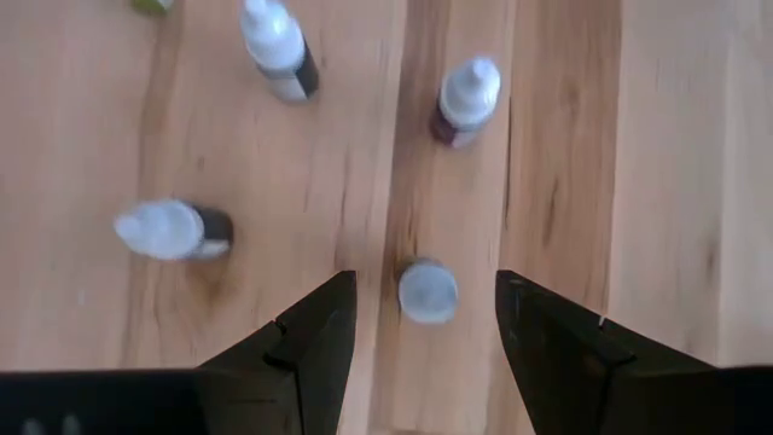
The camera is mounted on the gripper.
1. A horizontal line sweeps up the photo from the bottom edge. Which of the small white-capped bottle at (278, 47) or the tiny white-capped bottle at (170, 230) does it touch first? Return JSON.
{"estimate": "the tiny white-capped bottle"}
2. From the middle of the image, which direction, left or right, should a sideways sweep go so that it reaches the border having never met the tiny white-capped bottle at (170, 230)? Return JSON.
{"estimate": "right"}
